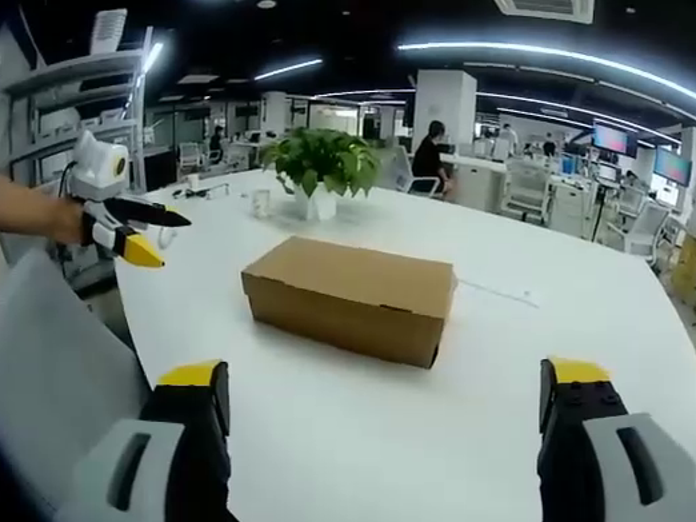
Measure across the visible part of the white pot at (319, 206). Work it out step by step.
Physical span ≈ 12.7 cm
Edges: (296, 202), (335, 202)
Span in the image = 335 − 296 = 39 px
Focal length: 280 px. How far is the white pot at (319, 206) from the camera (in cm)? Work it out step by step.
Depth = focal length × physical span / span in the image = 280 × 12.7 / 39 = 91.2 cm
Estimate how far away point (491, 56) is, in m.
3.844
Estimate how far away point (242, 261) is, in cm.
60.0
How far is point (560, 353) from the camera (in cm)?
36.6
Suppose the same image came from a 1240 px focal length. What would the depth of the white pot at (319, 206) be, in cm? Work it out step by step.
Depth = focal length × physical span / span in the image = 1240 × 12.7 / 39 = 403.8 cm
